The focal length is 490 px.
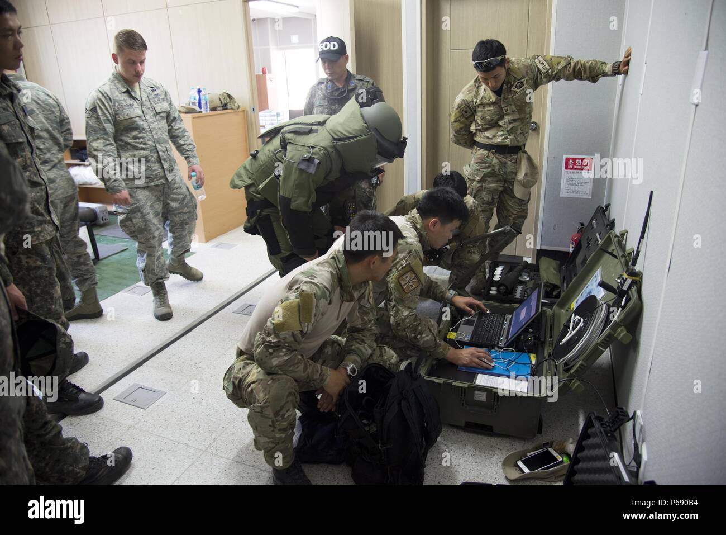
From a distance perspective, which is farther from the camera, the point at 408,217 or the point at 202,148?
the point at 202,148

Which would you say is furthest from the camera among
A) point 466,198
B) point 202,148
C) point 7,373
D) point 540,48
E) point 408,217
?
point 202,148

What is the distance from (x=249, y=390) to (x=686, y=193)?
140 centimetres

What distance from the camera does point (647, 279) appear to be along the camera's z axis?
1646 mm

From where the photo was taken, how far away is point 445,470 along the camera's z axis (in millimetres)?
1823

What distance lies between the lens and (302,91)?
8984 mm

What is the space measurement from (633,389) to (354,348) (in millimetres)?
993

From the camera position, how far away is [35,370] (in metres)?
1.77

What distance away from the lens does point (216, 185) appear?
178 inches

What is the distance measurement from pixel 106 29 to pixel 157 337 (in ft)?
12.6

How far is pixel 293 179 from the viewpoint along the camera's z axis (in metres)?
2.39

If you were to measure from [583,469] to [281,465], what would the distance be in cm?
97

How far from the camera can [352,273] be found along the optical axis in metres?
1.71

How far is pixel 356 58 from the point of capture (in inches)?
158

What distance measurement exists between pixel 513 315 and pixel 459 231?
74 centimetres

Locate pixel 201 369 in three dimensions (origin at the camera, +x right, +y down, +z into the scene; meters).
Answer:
(-0.83, 0.52, 2.53)

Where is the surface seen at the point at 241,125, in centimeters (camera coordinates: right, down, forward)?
(-116, -135, 468)

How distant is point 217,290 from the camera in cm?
348

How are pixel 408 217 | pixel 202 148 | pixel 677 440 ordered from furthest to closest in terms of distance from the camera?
pixel 202 148 → pixel 408 217 → pixel 677 440

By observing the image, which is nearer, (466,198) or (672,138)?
(672,138)

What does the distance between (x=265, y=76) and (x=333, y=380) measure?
6.51m

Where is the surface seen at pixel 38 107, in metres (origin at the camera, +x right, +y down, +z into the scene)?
(-1.69, -0.84, 2.57)
